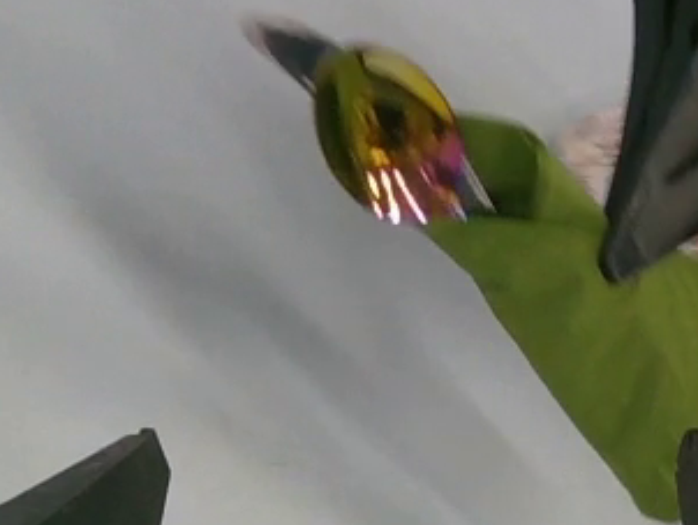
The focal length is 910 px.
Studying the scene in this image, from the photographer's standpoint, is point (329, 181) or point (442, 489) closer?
point (442, 489)

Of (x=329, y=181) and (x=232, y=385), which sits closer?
(x=232, y=385)

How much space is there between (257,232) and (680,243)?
22.2cm

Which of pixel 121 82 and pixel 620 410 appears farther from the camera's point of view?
pixel 121 82

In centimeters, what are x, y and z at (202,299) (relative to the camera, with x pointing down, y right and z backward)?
(1.8, -6.7, -42.3)

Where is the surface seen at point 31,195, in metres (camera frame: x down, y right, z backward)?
(-0.029, -0.142, -0.422)

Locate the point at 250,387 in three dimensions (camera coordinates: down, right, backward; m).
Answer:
(0.056, -0.043, -0.407)

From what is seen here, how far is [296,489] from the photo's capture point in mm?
388

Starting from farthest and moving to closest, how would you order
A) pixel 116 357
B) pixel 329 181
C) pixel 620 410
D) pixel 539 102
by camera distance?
pixel 539 102 → pixel 329 181 → pixel 116 357 → pixel 620 410

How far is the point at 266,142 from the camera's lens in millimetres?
492

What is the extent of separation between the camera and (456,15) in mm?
620

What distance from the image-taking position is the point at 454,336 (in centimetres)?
46.6

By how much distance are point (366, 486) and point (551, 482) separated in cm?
10.1

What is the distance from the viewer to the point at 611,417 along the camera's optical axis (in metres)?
0.308

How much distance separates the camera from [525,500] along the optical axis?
426 mm

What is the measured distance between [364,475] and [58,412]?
13.2cm

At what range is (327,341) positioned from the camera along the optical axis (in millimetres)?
436

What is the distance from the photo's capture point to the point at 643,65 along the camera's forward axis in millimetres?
298

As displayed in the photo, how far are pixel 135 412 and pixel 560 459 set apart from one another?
0.692 ft

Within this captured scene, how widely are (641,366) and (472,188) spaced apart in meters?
0.085

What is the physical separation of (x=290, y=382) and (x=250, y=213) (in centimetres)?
9.4

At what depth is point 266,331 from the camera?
0.426 meters

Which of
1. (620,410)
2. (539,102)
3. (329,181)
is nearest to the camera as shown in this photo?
(620,410)
